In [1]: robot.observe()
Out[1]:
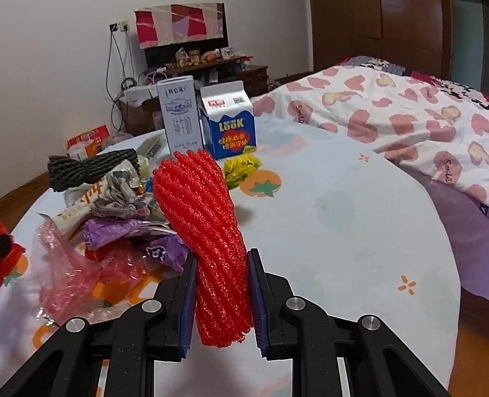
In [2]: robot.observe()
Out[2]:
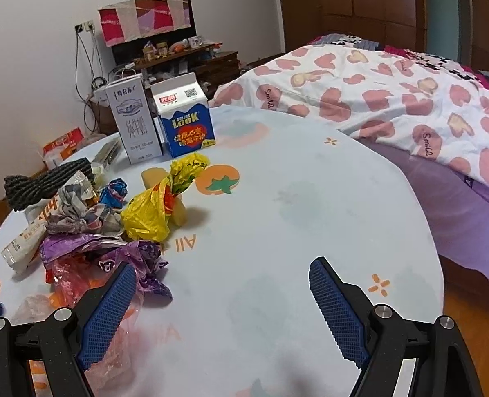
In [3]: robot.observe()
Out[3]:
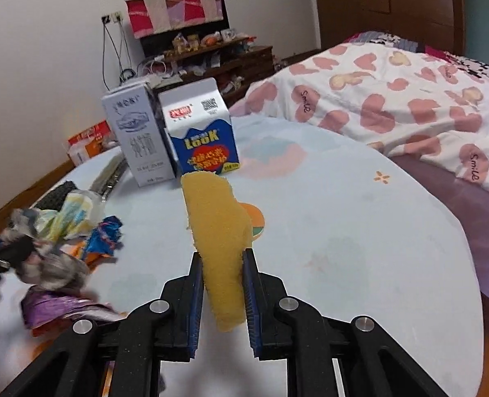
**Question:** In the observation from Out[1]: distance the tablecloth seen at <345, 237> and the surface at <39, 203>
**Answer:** 446 mm.

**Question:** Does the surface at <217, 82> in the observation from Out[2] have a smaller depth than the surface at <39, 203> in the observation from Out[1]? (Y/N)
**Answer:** N.

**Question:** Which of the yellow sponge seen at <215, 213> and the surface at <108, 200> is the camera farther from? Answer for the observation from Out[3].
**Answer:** The surface at <108, 200>.

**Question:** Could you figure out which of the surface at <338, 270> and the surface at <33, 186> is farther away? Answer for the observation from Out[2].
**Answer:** The surface at <33, 186>.

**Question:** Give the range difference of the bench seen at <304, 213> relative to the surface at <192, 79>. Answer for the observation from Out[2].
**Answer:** -95 mm.

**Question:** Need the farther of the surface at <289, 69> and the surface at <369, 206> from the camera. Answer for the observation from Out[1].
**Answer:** The surface at <289, 69>.

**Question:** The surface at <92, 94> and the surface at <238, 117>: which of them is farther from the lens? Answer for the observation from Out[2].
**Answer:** The surface at <92, 94>.

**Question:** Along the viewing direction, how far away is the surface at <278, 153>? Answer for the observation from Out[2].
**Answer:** 334 mm.

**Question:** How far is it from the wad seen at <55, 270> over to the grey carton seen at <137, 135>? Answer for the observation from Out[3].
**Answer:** 182 mm.

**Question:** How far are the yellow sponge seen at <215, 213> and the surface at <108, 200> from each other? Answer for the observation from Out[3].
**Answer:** 247 mm.

